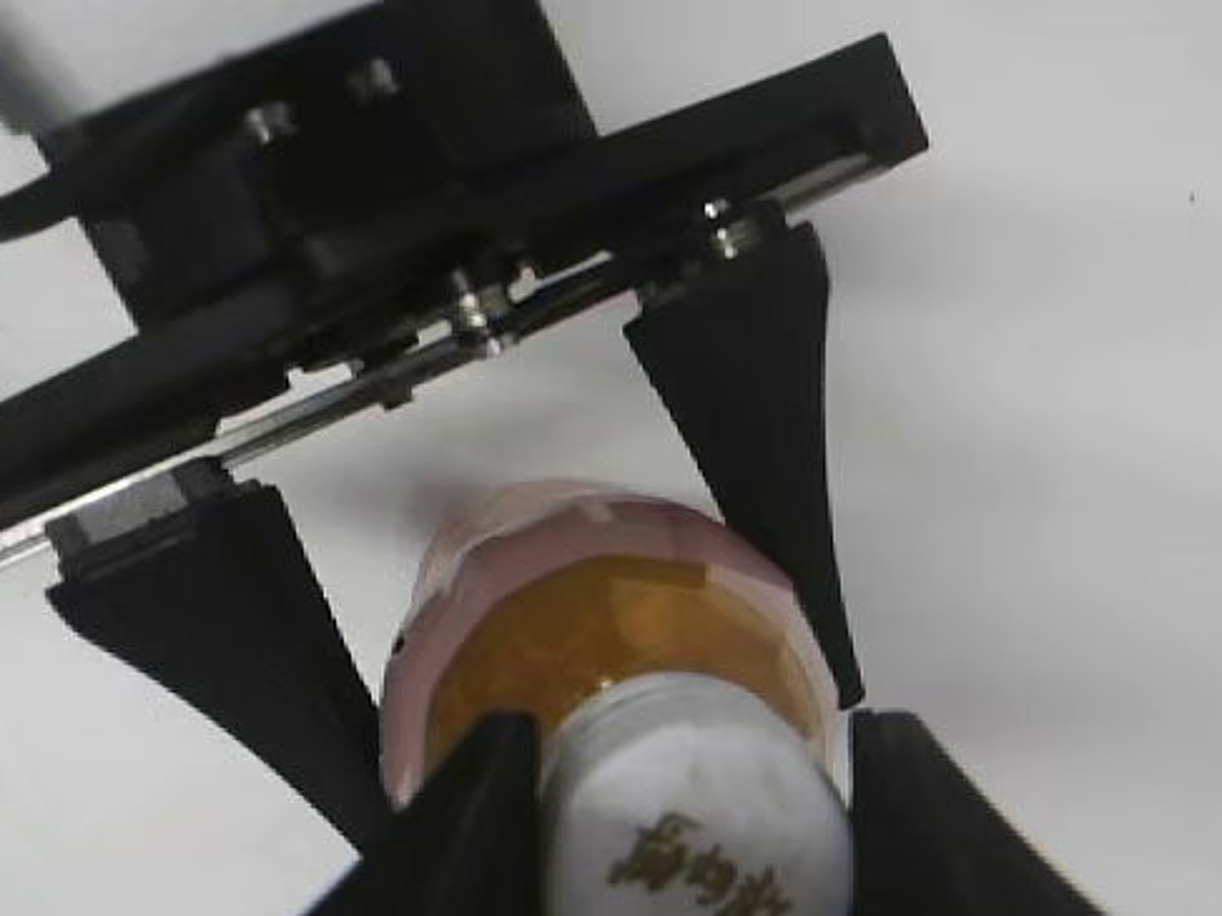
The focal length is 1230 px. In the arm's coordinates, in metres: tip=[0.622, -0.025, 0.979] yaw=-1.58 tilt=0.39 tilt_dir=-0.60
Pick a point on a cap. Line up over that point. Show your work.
Cap: pixel (703, 867)
Spot straight below the gripper: (699, 814)
Offset right in the image ≈ -0.003 m
Offset up in the image ≈ 0.000 m
Image right, in the arm's axes = (cos(yaw), sin(yaw)) = (cos(-1.58), sin(-1.58)) = (-0.009, -1.000)
Image up, in the arm's axes = (-sin(yaw), cos(yaw)) = (1.000, -0.009)
Move = offset right × image right + offset up × image up = -0.003 × (-0.009, -1.000) + 0.000 × (1.000, -0.009) = (0.000, 0.003) m
Goal = tip + move = (0.622, -0.025) + (0.000, 0.003) = (0.622, -0.022) m
Distance to move = √(0.000² + 0.003²) = 0.003 m
Lined up before moving (within 0.02 m)? 0.003 < 0.02, so yes
